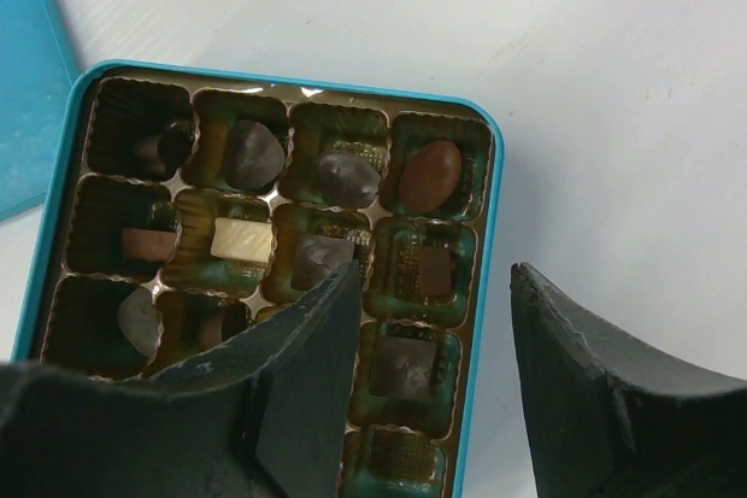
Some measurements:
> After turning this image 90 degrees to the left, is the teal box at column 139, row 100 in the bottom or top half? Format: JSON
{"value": "bottom"}
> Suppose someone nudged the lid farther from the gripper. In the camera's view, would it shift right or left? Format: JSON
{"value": "left"}
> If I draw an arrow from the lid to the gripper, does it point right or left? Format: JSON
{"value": "right"}
